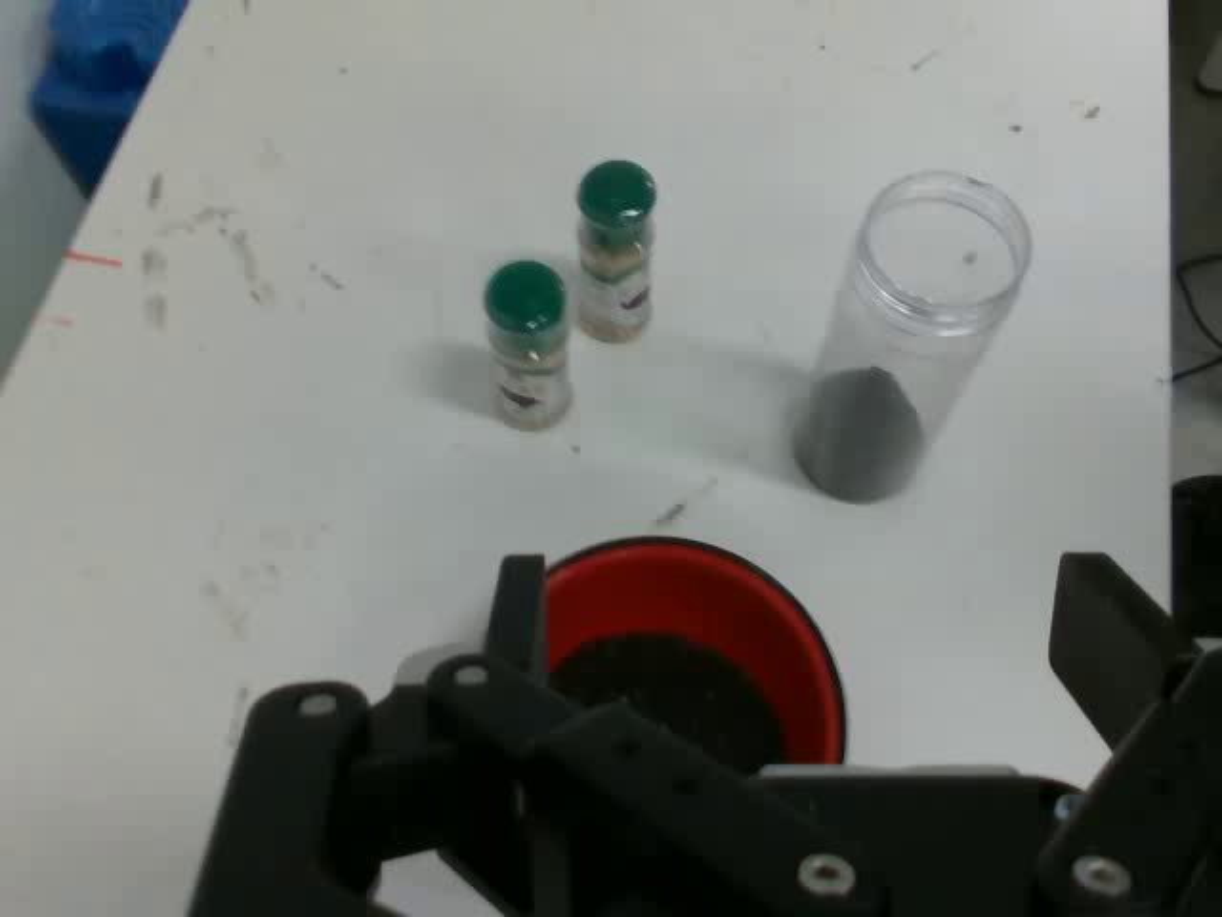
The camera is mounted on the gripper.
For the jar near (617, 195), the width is 33 millimetres.
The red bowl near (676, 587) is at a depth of 512 millimetres.
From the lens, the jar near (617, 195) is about 527 millimetres away.
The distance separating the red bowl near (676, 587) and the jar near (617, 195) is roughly 180 millimetres.
